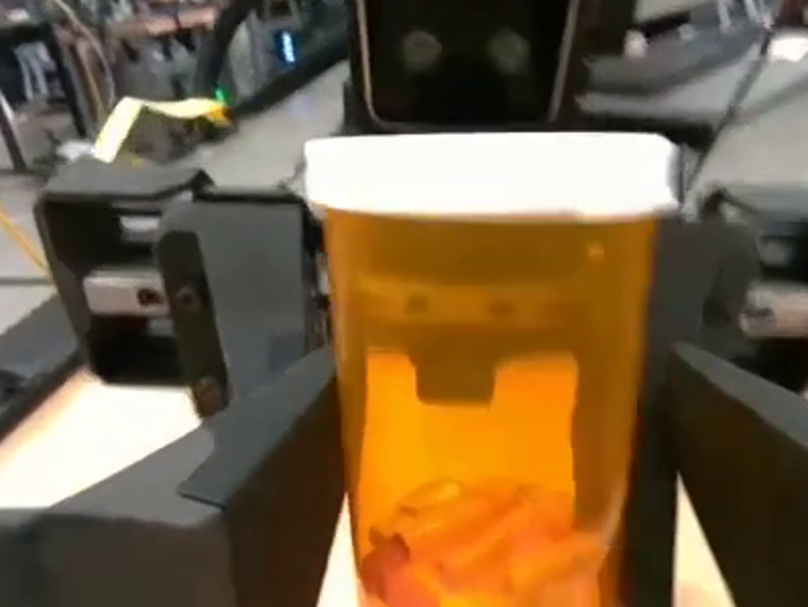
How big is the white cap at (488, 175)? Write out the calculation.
Actual size ≈ 4.5 cm
Endpoints: (306, 175), (668, 175)
Size in the image = 668 - 306 = 362 px
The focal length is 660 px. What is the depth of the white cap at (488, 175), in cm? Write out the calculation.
Depth = focal length * actual size / size in the image = 660 * 4.5 / 362 = 8.2 cm
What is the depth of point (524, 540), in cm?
8.8
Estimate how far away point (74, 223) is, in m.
0.148
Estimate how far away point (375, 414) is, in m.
0.088
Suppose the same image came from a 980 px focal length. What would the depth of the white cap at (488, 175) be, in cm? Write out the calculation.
Depth = focal length * actual size / size in the image = 980 * 4.5 / 362 = 12.2 cm
